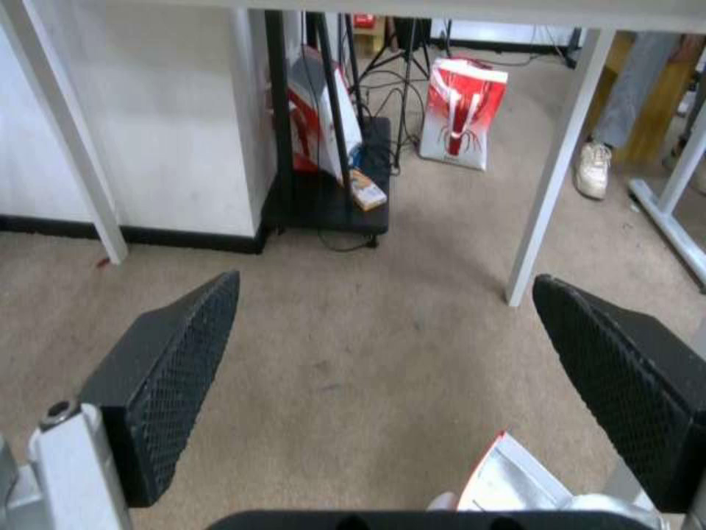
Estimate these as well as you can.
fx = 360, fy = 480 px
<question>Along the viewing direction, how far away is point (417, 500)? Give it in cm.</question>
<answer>67.5 centimeters, roughly.</answer>
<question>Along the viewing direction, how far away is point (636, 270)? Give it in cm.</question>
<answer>113.2 centimeters, roughly.</answer>
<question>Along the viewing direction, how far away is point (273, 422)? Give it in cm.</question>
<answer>78.0 centimeters, roughly.</answer>
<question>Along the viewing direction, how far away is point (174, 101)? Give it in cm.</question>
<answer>90.6 centimeters, roughly.</answer>
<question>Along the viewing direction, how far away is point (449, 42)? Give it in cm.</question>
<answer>265.1 centimeters, roughly.</answer>
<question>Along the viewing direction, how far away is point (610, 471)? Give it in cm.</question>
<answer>72.0 centimeters, roughly.</answer>
